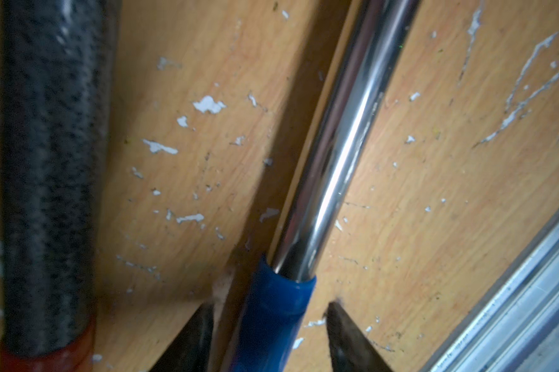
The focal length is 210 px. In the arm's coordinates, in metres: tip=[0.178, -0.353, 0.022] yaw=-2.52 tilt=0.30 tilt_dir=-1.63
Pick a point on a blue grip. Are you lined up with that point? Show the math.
Blue grip: at (276, 312)
Where the gripper would land: (258, 291)
Offset right in the image ≈ 0.003 m
Offset up in the image ≈ 0.010 m (measured parallel to the ground, though from here the point appears below the landing spot)
Image right, in the arm's axes = (cos(yaw), sin(yaw)) = (cos(-2.52), sin(-2.52)) = (-0.813, -0.582)
Image up, in the arm's axes = (-sin(yaw), cos(yaw)) = (0.582, -0.813)
Move = offset right × image right + offset up × image up = 0.003 × (-0.813, -0.582) + 0.010 × (0.582, -0.813) = (0.003, -0.010) m
Goal = tip + move = (0.178, -0.353) + (0.003, -0.010) = (0.181, -0.363) m
Length of the move = √(0.003² + (-0.010)²) = 0.010 m
Lined up (within 0.02 m)? 0.010 < 0.02, so yes
